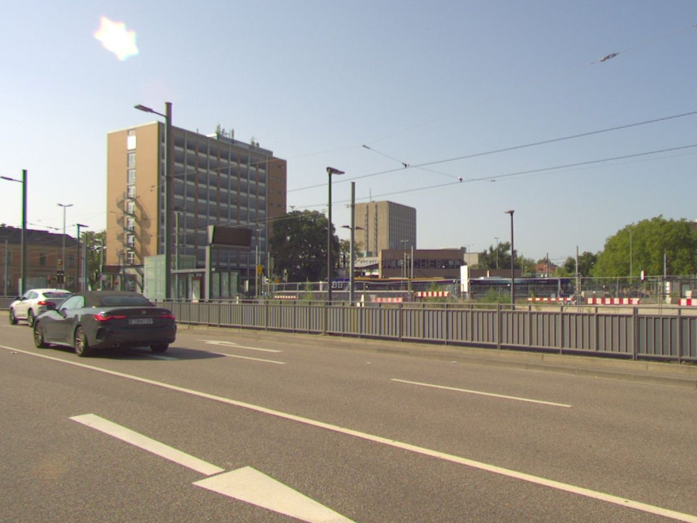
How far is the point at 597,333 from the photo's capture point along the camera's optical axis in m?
10.3

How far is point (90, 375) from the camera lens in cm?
988

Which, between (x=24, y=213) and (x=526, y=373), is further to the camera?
(x=24, y=213)

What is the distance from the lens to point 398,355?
1308 cm

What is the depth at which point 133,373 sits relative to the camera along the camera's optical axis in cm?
1016

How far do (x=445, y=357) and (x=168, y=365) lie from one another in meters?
5.65

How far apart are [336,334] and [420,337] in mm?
2895

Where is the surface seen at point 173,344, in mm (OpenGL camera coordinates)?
(-3560, -1651, -11937)

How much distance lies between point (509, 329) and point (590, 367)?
2042mm

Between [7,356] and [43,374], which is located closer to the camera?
[43,374]

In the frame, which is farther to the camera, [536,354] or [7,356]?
[7,356]

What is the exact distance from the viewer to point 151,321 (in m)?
11.8

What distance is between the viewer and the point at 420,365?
11429 millimetres

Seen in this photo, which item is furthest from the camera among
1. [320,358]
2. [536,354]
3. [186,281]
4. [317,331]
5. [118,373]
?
[186,281]

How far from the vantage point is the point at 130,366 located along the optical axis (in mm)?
10959

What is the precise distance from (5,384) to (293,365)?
15.4ft

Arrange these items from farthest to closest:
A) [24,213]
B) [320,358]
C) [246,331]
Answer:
[24,213] > [246,331] > [320,358]

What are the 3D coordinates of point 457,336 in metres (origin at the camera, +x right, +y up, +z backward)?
(2.47, -1.64, -12.63)

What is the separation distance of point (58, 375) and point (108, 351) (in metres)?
1.58

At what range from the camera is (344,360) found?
12246 millimetres

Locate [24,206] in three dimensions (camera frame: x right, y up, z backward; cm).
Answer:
(-2078, 339, -3840)

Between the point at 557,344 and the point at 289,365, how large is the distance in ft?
17.4

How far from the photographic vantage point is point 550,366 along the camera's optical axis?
10.3 meters
